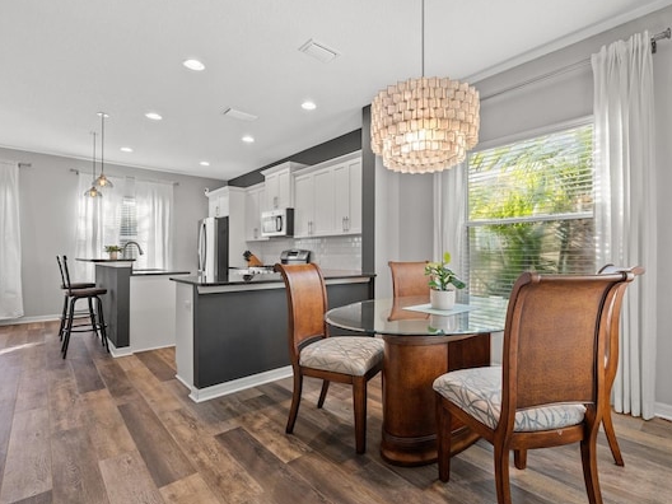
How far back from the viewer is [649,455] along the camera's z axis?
1.83 meters

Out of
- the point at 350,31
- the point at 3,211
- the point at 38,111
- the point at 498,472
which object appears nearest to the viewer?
the point at 498,472

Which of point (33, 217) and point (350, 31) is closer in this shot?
point (350, 31)

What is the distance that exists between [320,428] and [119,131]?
466cm

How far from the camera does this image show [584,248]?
268 cm

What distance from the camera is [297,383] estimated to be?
2.18 metres

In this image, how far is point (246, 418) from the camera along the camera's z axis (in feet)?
8.03

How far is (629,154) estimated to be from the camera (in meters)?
2.32

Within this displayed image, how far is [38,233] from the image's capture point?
6.08 metres

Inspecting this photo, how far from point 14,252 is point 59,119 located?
2475 millimetres

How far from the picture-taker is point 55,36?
9.32 feet

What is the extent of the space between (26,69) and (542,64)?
434cm

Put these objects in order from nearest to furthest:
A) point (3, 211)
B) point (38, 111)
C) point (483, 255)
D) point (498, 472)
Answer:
1. point (498, 472)
2. point (483, 255)
3. point (38, 111)
4. point (3, 211)

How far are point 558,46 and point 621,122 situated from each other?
835 millimetres

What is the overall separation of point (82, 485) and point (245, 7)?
9.26ft

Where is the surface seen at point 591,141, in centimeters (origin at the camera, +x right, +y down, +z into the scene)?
(193, -83, 264)

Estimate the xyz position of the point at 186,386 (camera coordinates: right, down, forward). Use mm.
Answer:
(-1186, 1078, 3030)

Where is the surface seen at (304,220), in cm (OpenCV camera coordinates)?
(-43, -44, 529)

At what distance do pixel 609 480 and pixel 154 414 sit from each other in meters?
2.64

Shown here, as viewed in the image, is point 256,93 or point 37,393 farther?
point 256,93

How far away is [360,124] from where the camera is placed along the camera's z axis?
4.54 metres

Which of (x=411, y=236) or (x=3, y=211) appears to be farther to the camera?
(x=3, y=211)

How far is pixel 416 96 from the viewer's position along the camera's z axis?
6.31ft
